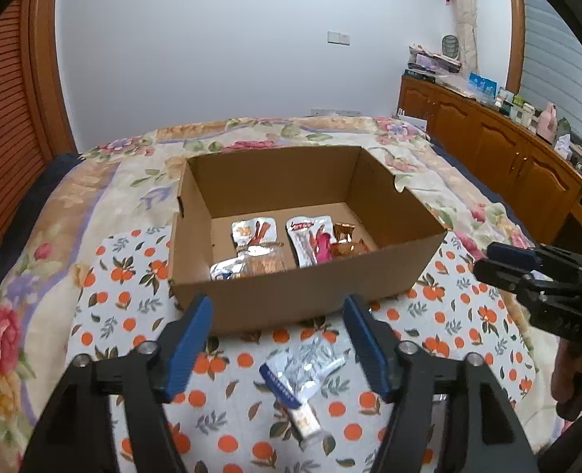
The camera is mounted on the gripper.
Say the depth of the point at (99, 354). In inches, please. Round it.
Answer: 9 in
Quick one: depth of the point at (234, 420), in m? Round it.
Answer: 0.20 m
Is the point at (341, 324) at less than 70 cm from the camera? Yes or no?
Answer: yes
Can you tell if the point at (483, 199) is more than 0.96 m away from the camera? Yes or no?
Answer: no
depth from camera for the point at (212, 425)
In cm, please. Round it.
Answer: 19 cm
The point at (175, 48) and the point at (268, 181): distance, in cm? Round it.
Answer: 144 cm
